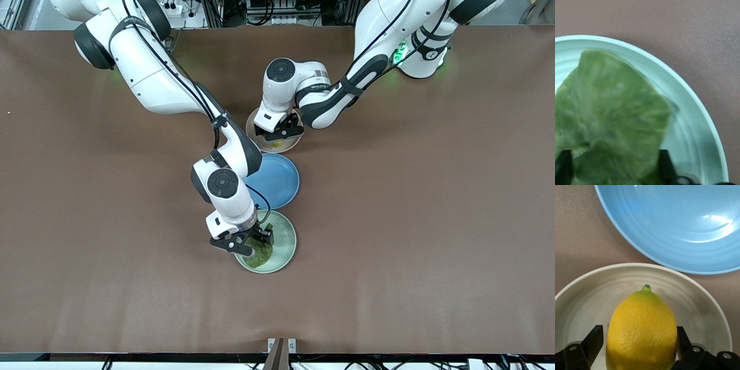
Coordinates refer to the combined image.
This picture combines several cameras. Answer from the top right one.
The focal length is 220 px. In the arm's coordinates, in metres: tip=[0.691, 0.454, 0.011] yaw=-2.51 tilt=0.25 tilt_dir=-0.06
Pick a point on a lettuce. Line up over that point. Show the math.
Lettuce: at (607, 128)
Spot straight below the gripper: (614, 158)
Offset right in the picture ≈ -0.001 m
Offset up in the picture ≈ 0.024 m
Picture right, in the arm's axes = (cos(yaw), sin(yaw)) = (cos(-2.51), sin(-2.51)) = (-0.807, -0.590)
Picture up, in the arm's axes = (-sin(yaw), cos(yaw)) = (0.590, -0.807)
Move = offset right * picture right + offset up * picture up = -0.001 * (-0.807, -0.590) + 0.024 * (0.590, -0.807) = (0.015, -0.019) m
New position = tip + move = (0.691, 0.454) + (0.015, -0.019) = (0.706, 0.435) m
Distance to move = sqrt(0.015^2 + (-0.019)^2) = 0.024 m
Already lined up (within 0.02 m)? 0.024 >= 0.02, so no
